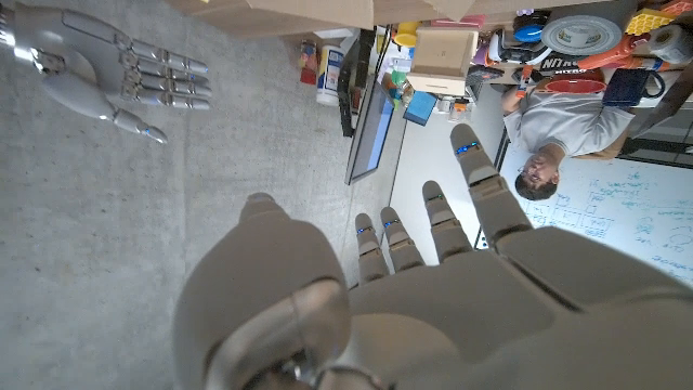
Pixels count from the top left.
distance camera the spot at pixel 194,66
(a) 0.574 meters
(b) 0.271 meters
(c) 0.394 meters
(c)
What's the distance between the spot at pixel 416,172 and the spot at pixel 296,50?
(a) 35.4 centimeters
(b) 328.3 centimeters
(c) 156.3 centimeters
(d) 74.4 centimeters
(c)
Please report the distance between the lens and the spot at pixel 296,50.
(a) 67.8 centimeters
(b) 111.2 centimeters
(b)
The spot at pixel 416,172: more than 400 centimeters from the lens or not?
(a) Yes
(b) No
(b)
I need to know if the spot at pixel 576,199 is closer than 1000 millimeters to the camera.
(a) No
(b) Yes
(a)
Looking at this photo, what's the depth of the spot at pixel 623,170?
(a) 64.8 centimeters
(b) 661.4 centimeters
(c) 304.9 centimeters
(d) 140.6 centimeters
(d)
